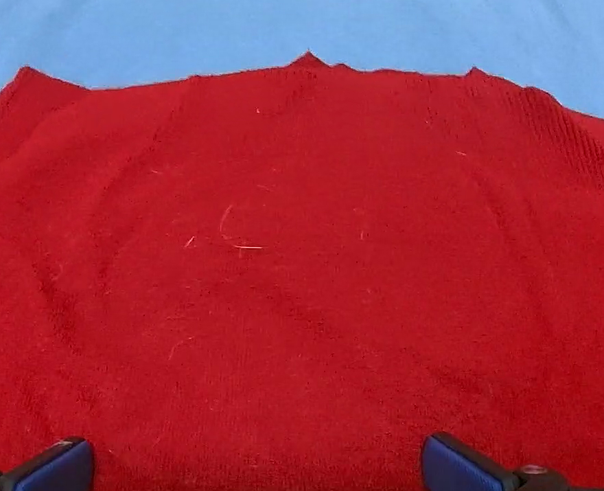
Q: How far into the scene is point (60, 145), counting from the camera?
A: approx. 19.0 centimeters
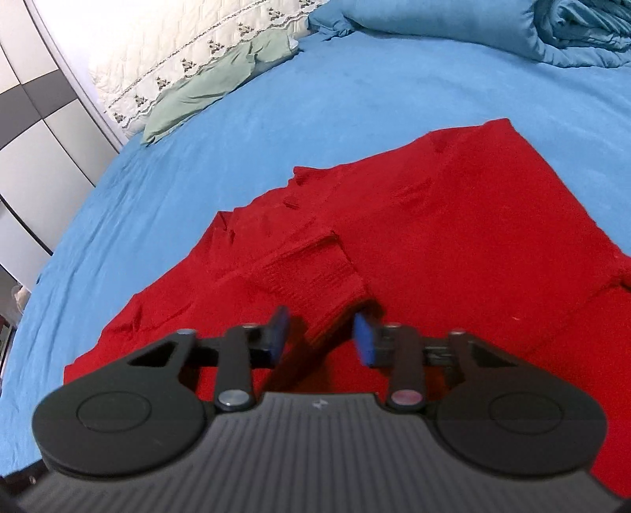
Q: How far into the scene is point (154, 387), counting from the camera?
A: approx. 5.5 centimeters
